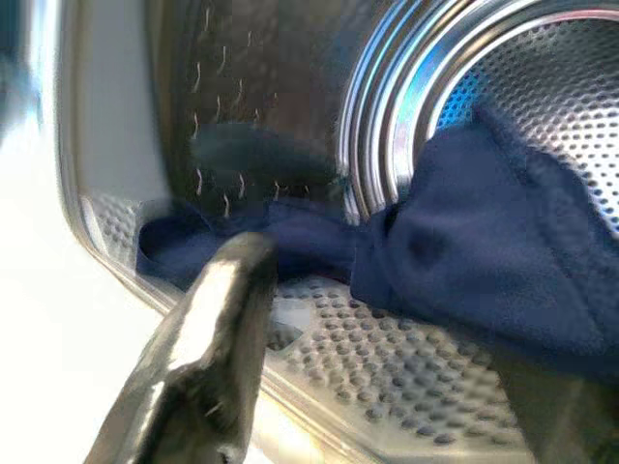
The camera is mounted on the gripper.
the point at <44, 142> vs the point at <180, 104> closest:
point at <44, 142>
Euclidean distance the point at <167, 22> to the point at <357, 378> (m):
0.334
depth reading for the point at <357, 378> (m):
0.134
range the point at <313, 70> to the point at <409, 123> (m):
0.180
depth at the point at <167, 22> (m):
0.332
